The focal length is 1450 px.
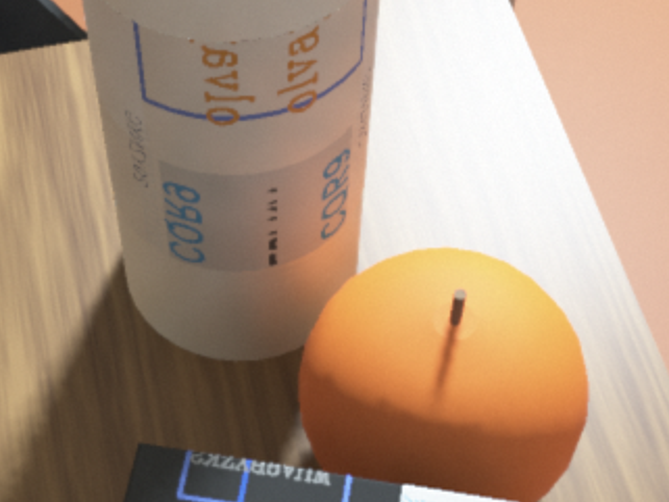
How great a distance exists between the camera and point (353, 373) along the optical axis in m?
0.297

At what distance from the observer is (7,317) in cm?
36.1

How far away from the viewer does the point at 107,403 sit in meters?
0.348

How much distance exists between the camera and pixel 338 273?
34.6 cm

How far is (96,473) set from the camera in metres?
0.337

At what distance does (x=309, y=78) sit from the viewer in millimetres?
276

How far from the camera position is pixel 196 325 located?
34.5cm

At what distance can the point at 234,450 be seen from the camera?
34.2 centimetres

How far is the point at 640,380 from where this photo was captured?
0.357 m
